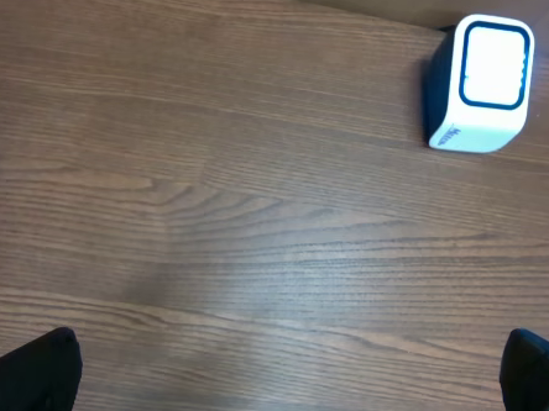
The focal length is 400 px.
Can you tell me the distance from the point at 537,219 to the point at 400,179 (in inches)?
6.65

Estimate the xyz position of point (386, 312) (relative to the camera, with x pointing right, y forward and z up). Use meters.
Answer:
(0.113, 0.400, -0.108)

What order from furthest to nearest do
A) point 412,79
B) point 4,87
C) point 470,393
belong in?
point 412,79, point 4,87, point 470,393

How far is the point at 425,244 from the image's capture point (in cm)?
42.5

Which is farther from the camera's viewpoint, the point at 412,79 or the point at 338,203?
the point at 412,79

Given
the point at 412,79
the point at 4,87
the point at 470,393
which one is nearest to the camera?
the point at 470,393

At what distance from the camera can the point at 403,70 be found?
481 millimetres

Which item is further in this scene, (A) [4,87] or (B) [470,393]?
(A) [4,87]

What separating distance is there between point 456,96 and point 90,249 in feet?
1.281

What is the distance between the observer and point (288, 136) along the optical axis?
0.440 metres

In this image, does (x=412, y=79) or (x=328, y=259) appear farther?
(x=412, y=79)

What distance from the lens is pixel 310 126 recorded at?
446 mm

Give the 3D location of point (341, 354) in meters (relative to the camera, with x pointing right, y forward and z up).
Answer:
(0.065, 0.384, -0.145)

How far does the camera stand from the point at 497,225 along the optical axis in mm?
441

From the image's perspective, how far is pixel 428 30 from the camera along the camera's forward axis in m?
0.501

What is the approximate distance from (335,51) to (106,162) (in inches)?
11.32

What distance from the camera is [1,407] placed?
0.071 meters

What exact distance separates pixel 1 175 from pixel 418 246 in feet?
1.392

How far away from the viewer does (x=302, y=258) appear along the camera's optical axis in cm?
40.5

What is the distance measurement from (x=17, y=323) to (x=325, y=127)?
35.6 centimetres

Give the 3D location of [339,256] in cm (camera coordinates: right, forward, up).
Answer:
(6.7, 41.0, -5.2)

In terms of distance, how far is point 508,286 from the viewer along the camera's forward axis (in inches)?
16.66

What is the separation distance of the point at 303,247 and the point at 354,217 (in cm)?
6.4
